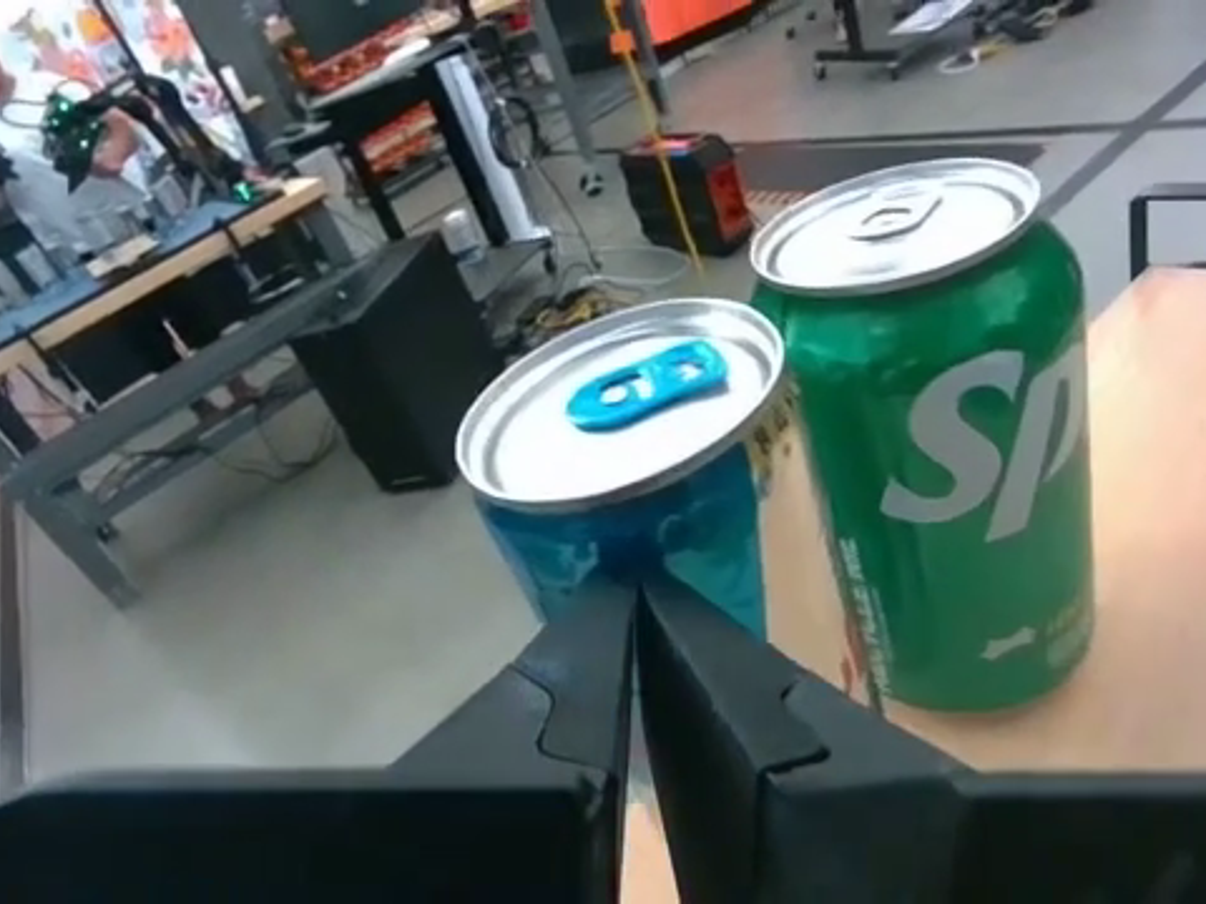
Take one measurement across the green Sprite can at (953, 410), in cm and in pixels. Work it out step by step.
Real span ≈ 12.4 cm
Opposite edges: (883, 173), (1039, 695)
Span in the image = √((1039 - 883)² + (695 - 173)²) = 545 px
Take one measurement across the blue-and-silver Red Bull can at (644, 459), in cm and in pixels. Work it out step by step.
Real span ≈ 4.5 cm
Opposite edges: (457, 440), (775, 473)
Span in the image = √((775 - 457)² + (473 - 440)²) = 320 px
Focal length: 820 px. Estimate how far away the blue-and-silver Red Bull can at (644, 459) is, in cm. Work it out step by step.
Distance = focal length × real span / span in the image = 820 × 4.5 / 320 = 11.5 cm
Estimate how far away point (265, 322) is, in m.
2.374
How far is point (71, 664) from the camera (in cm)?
232.4
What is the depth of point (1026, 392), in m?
0.147
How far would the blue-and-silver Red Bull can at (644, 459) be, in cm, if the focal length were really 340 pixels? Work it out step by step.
Distance = focal length × real span / span in the image = 340 × 4.5 / 320 = 4.8 cm
